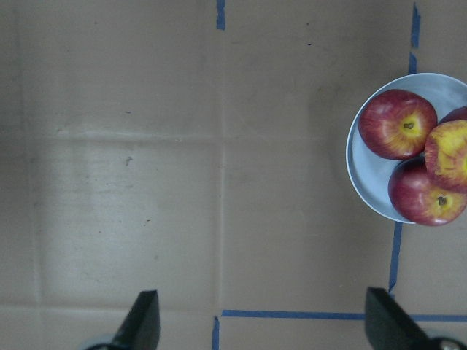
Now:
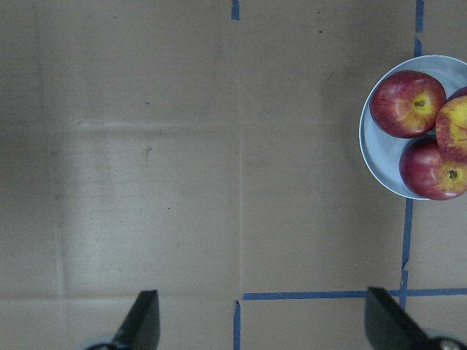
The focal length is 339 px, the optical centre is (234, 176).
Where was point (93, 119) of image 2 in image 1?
[72, 128]
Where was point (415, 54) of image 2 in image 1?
[410, 71]
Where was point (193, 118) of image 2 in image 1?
[174, 129]
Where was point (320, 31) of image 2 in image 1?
[309, 44]
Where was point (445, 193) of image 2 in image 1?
[433, 220]
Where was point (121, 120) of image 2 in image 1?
[101, 129]
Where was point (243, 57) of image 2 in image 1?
[228, 68]
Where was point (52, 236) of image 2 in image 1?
[30, 244]
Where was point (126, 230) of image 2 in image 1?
[104, 240]
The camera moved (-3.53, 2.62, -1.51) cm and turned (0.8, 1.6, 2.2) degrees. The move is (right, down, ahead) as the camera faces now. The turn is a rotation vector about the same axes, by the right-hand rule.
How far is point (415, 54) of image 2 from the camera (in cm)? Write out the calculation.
Match in image 1: (410, 71)
Lens distortion: small
With the camera's turn undone = (410, 71) rotated by (-0.8, -1.6, -2.2) degrees = (393, 71)
Parallax in x = 393 - 415 = -22 px
Pixels from centre = 393 - 234 = 159 px
Depth = (focal length * move right - pixels from centre * move ahead) / parallax = (339 * (-3.53) - 159 * (-1.51)) / (-22) = (-1196.67 - (-240.09)) / (-22) = -956.58 / (-22) = 43.5 cm
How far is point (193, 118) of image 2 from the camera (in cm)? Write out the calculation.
Match in image 1: (174, 129)
Lens distortion: small
With the camera's turn undone = (174, 129) rotated by (-0.8, -1.6, -2.2) degrees = (163, 136)
Parallax in x = 163 - 193 = -30 px
Pixels from centre = 163 - 234 = -71 px
Depth = (focal length * move right - pixels from centre * move ahead) / parallax = (339 * (-3.53) - (-71) * (-1.51)) / (-30) = (-1196.67 - 107.21) / (-30) = -1303.88 / (-30) = 43.5 cm
